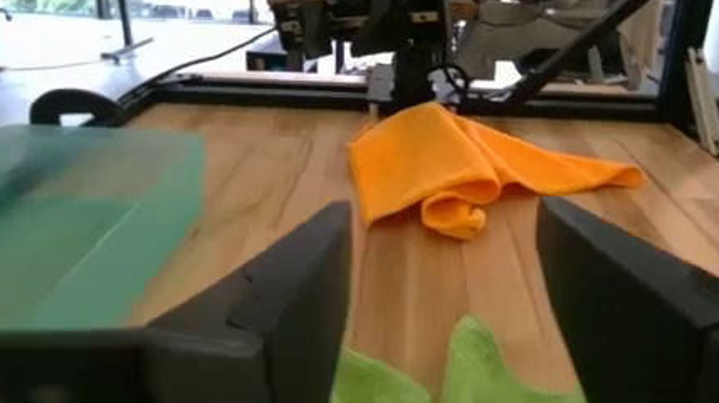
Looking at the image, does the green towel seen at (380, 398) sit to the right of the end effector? nope
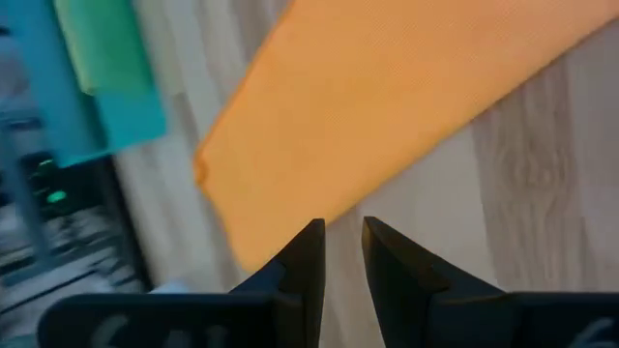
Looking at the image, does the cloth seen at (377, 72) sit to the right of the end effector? yep
